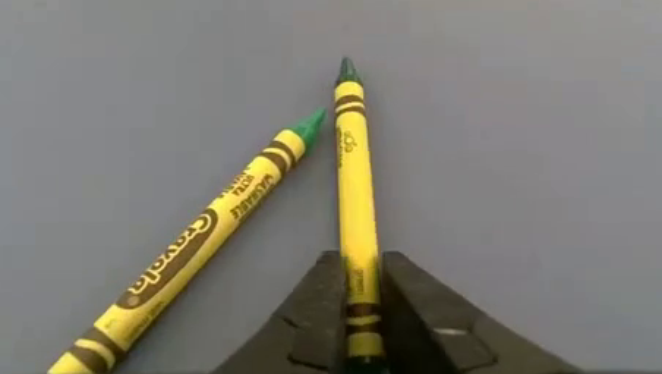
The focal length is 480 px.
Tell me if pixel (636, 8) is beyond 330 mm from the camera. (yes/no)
No

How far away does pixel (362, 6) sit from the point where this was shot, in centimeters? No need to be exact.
16

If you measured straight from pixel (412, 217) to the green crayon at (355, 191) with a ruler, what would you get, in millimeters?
17

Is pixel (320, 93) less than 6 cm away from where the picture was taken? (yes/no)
No

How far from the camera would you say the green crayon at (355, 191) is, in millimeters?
110

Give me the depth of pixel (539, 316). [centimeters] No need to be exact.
11

